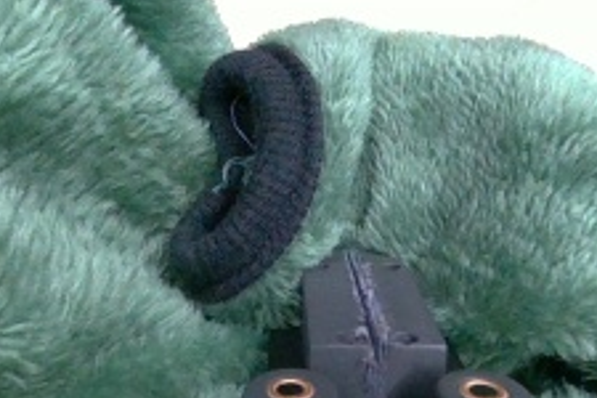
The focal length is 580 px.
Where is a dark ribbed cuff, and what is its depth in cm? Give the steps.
Position in the image: (250, 171)
Opposite edges: (222, 300), (280, 46)
Apparent size = √((280 - 222)² + (300 - 46)²) = 261 px
Real size ≈ 4.2 cm
Distance = focal length × real size / apparent size = 580 × 4.2 / 261 = 9.3 cm
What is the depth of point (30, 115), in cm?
7.8
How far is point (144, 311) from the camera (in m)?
0.085
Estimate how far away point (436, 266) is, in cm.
9.6
